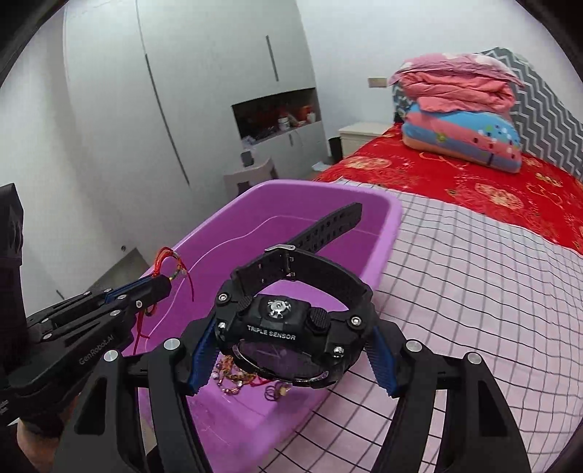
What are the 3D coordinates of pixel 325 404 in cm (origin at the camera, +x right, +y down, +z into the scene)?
(4.6, 21.7, 25.1)

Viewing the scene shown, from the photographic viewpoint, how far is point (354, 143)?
64.67 inches

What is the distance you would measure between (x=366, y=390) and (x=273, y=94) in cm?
200.0

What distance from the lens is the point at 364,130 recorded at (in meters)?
1.555

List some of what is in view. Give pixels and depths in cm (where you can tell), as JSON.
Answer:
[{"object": "pink checked sheet", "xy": [473, 291], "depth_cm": 32.2}, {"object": "black digital watch", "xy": [287, 323], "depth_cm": 8.3}, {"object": "bracelet", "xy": [171, 262]}]

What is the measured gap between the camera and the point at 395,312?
0.338 m

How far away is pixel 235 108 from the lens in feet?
5.558

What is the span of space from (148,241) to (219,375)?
131.2cm

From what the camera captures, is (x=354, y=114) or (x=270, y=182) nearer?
(x=270, y=182)

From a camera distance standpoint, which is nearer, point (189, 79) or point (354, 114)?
point (189, 79)

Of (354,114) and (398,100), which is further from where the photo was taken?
(354,114)

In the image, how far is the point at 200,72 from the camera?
1.064m

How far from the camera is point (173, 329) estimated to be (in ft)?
0.934

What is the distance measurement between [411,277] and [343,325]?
14.25 inches

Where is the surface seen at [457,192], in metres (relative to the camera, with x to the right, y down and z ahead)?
(0.561, -0.190, 0.595)

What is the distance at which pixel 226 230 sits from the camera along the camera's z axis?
34.7 cm

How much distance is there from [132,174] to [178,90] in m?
0.610

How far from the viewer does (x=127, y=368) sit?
6.3 cm
